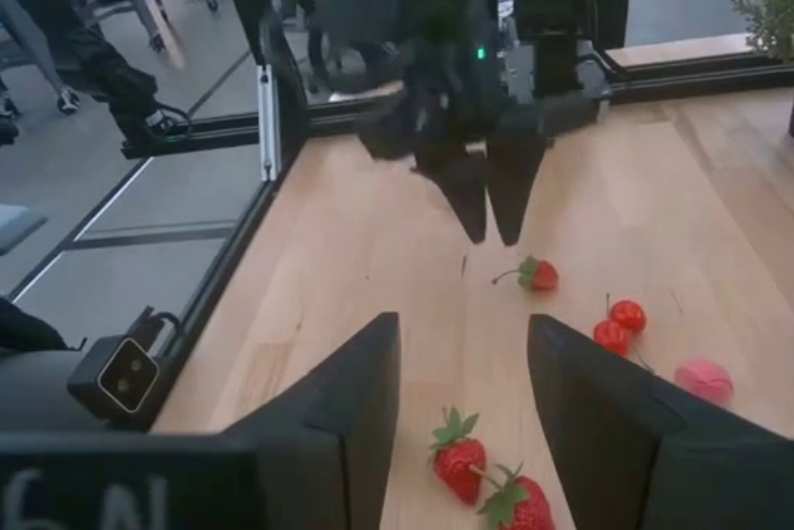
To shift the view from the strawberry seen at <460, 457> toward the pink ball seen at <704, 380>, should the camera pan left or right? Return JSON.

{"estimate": "right"}

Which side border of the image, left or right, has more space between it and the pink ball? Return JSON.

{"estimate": "left"}

